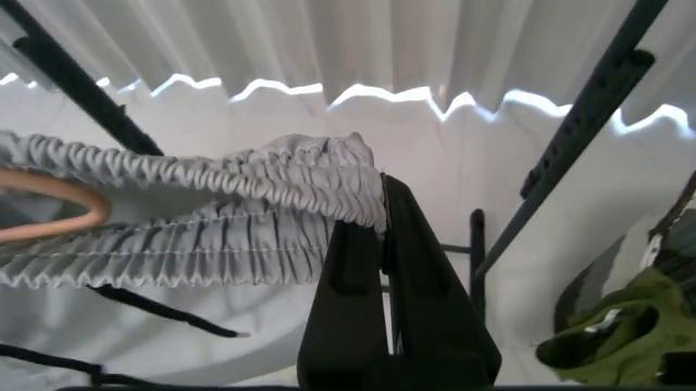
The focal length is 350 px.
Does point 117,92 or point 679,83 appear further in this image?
point 117,92

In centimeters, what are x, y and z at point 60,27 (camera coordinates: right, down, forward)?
(-107.0, -63.2, 129.9)

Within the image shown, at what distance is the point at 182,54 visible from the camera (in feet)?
4.50

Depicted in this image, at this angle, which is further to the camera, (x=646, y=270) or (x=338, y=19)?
(x=338, y=19)

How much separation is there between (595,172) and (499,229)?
1.223 ft

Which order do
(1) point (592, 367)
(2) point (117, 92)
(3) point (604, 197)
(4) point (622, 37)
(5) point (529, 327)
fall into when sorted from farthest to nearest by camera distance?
(2) point (117, 92) → (3) point (604, 197) → (5) point (529, 327) → (1) point (592, 367) → (4) point (622, 37)

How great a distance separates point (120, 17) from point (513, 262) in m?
1.56

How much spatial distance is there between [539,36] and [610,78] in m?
0.78

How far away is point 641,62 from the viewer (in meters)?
0.32

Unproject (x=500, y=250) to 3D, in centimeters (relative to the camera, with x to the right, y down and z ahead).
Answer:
(33.4, 11.8, 75.1)

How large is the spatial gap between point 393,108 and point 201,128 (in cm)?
74.8

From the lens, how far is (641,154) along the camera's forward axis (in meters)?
1.09

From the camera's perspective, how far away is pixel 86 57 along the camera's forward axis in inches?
55.56

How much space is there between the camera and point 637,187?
3.410 ft

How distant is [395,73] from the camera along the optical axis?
48.00 inches

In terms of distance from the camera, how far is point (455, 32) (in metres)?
0.99

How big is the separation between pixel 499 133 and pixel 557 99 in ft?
0.70

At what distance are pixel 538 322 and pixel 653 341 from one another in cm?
50.2

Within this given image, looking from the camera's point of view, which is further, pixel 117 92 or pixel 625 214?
pixel 117 92

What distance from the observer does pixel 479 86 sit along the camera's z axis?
116.7cm

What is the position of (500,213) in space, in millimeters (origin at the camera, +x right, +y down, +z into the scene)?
(468, 53, 1053)

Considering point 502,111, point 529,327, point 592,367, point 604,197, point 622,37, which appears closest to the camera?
point 622,37

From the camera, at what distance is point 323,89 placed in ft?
4.21
